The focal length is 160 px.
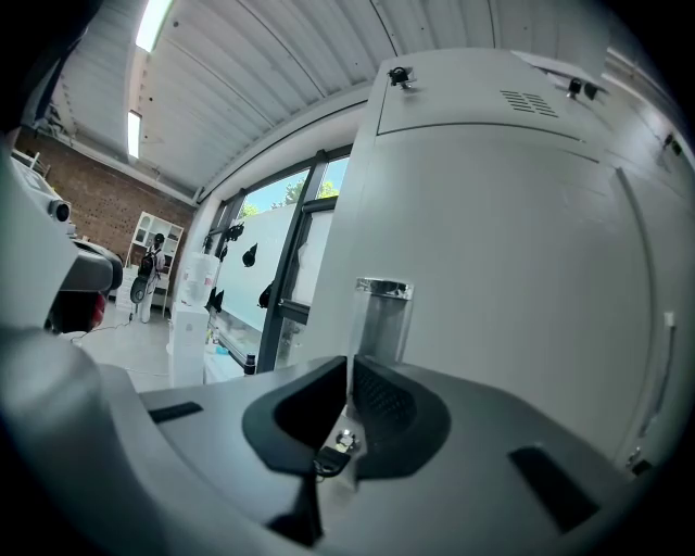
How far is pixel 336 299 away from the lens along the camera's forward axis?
0.131 meters

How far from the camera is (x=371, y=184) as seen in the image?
14.4 centimetres

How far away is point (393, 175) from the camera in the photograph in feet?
0.438

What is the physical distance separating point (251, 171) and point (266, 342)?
83.65 inches

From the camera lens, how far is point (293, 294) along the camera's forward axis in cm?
118.8

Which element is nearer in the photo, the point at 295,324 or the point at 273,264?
the point at 295,324

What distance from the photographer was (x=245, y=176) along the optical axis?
1911mm

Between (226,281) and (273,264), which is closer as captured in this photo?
(273,264)

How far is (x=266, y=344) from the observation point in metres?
1.130

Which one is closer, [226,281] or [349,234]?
[349,234]

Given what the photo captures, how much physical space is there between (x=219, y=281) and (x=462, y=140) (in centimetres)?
261.7

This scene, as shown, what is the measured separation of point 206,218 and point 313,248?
2.875 meters

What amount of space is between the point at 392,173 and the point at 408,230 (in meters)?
0.065

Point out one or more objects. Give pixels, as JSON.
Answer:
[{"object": "small metal holder", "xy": [379, 314]}, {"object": "small black-headed key", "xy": [335, 447]}]

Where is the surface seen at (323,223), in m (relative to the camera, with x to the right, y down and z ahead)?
(-0.178, -0.400, 1.209)

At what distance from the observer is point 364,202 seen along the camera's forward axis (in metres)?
0.142

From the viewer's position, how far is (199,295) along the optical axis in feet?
3.497

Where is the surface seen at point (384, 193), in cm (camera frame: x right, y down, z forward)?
(3.4, -7.2, 13.3)
